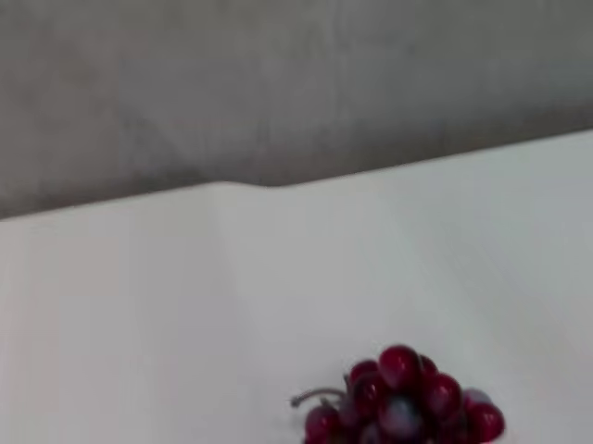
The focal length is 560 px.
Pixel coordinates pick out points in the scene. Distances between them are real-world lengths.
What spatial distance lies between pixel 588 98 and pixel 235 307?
1.242ft

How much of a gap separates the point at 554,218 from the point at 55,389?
0.35 metres

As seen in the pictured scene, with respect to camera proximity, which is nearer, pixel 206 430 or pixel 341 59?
pixel 206 430

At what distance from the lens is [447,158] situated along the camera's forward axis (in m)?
0.48

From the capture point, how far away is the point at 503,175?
1.507 feet

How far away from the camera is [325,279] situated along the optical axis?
1.209 feet

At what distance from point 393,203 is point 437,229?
4.2 centimetres

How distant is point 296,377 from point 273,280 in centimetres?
7.6

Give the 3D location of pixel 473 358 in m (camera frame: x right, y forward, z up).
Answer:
(0.103, 0.319, -0.075)

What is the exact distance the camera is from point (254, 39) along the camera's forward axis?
38.7cm

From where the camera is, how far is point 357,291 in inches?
14.17

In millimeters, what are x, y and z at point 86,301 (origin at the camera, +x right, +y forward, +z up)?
(-128, 358, -48)

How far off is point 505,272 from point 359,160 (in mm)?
163

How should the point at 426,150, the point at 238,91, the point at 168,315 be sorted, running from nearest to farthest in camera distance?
the point at 168,315, the point at 238,91, the point at 426,150

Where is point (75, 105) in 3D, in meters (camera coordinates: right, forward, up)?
(-0.146, 0.386, 0.081)

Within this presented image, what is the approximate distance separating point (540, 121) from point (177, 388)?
0.40 m

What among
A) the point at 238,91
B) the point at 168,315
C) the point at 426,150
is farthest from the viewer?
the point at 426,150

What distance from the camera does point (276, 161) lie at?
1.515 feet

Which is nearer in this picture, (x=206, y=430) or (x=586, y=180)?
(x=206, y=430)

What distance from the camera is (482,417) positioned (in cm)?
24.1

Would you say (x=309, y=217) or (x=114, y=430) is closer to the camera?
(x=114, y=430)

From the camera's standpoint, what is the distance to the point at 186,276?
374 millimetres

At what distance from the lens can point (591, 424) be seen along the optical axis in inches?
11.28
